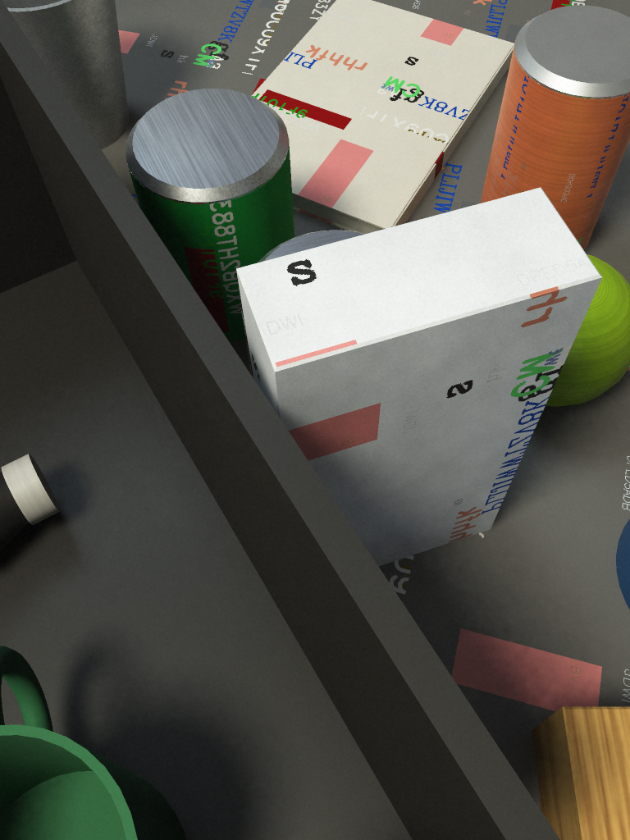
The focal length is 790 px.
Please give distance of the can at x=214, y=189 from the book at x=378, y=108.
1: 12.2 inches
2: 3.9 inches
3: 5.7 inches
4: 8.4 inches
4: 8.4 inches
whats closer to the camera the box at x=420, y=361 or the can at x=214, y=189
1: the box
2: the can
1: the box
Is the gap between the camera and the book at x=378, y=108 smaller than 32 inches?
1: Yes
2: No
1: Yes
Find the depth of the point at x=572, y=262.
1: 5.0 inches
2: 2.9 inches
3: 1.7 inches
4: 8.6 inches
4: 8.6 inches
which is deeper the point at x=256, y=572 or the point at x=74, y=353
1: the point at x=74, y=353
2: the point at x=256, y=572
1: the point at x=74, y=353
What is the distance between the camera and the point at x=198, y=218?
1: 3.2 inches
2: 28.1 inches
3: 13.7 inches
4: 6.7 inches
3: 13.7 inches
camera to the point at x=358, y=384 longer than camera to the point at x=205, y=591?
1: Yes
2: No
2: No
